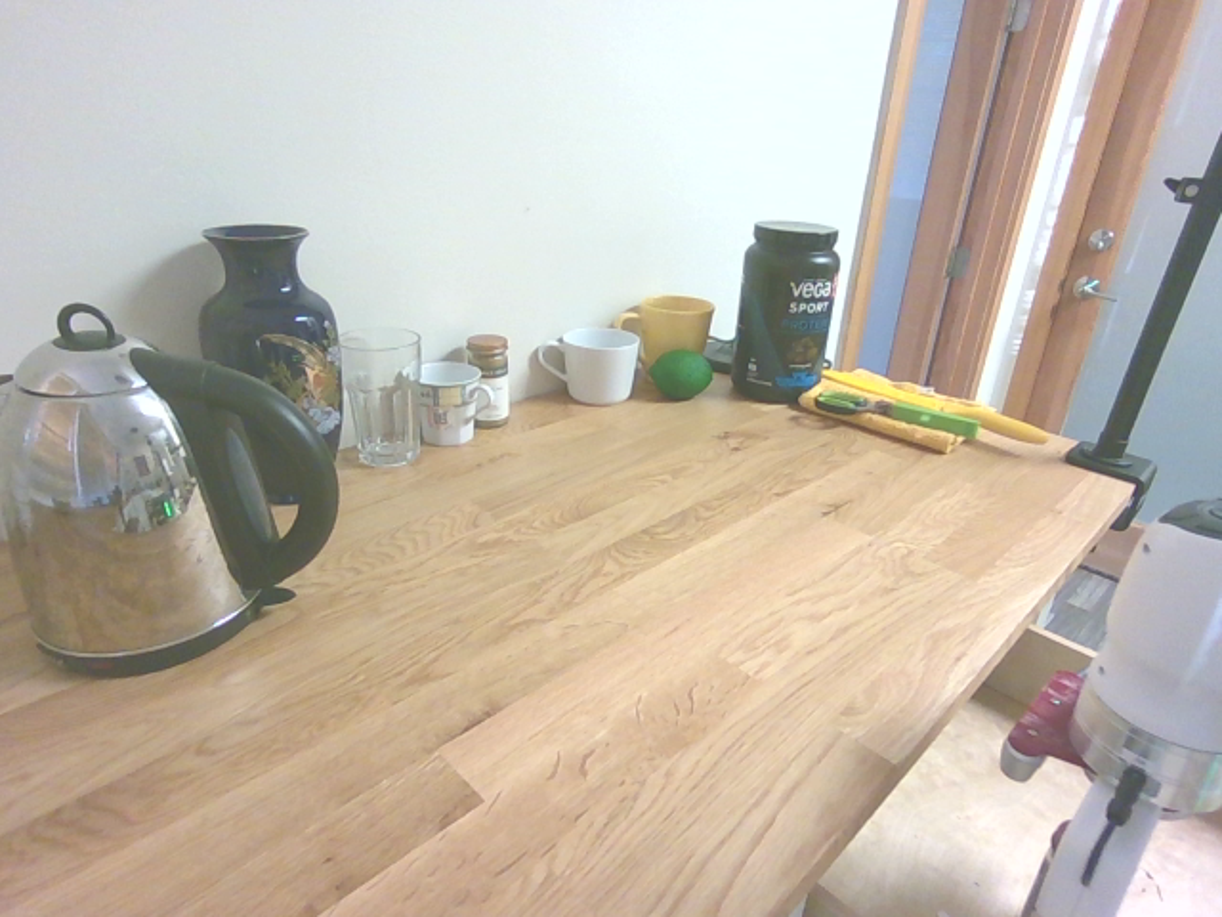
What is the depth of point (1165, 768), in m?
0.425
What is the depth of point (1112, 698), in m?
0.442
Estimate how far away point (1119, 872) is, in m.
0.409
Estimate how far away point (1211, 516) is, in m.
0.405
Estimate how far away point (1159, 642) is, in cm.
41.1
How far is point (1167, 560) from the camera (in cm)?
40.6
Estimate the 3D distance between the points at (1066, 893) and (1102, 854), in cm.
3.7
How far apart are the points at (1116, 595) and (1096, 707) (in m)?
0.070
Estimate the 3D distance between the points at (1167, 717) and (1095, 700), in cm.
4.0
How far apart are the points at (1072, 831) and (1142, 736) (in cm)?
6.8
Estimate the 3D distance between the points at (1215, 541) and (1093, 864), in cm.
18.6
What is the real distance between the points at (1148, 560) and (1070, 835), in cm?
16.3
